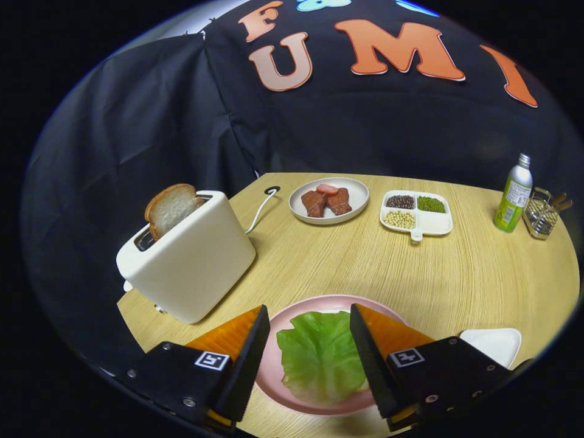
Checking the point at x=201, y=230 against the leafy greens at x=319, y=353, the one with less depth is the leafy greens at x=319, y=353.
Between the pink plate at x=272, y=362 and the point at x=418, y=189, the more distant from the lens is the point at x=418, y=189.
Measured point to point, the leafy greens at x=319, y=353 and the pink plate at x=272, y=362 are 6.3 centimetres apart.
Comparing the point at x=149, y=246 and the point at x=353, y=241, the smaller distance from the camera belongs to the point at x=149, y=246.
